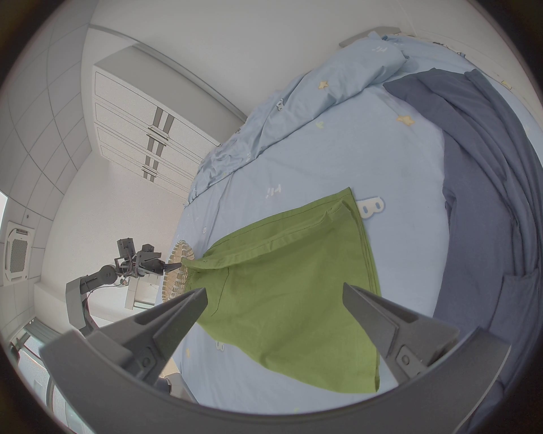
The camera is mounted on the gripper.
The distance between the lens and the point at <260, 86> is 42.4 inches.
The actual distance between the point at <300, 328> and the point at <365, 189> is close to 8.8 inches.
The distance from the point at <331, 229> to the point at <213, 347> is 15.7 inches.
The point at <300, 328> has a depth from the camera of 6.4 inches.
Of the point at <189, 209> and the point at <365, 189>, the one nearer the lens is the point at <365, 189>.
